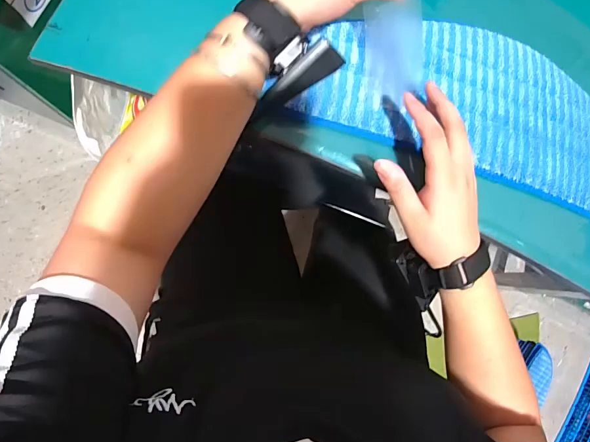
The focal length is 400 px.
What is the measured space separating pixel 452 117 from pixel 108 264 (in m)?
0.287

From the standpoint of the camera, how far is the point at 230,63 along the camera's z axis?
270 millimetres

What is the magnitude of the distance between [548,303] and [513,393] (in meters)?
1.030

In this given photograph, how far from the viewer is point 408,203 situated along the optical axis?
1.021ft

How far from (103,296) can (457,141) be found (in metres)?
0.283

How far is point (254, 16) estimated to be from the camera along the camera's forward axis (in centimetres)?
26.1

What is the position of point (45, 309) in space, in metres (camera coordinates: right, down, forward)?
(-0.143, 0.051, 0.196)

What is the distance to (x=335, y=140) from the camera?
362 millimetres

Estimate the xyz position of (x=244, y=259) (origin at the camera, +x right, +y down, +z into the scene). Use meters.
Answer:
(-0.071, 0.055, 0.568)

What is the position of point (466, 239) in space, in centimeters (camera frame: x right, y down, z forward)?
(14.7, 1.4, 32.1)

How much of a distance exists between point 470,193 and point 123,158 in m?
0.274

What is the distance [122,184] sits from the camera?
0.260 m

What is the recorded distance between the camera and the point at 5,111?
41.93 inches

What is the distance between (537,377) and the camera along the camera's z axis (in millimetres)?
852

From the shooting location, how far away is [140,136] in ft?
0.878

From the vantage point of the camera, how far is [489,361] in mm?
326
